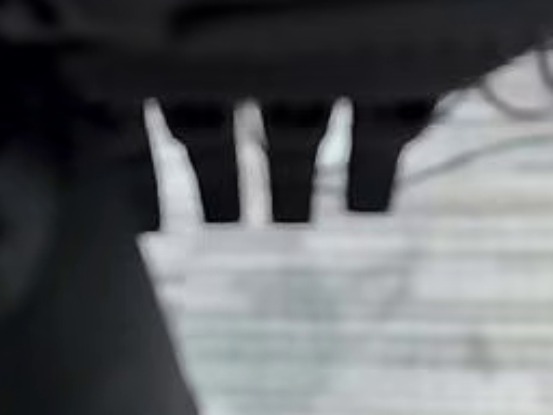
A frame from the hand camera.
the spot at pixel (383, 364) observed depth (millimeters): 608
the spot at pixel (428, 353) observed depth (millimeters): 607
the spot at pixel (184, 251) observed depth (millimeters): 689
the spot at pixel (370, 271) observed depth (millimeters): 649
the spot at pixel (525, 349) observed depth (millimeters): 600
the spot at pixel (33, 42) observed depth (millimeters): 49
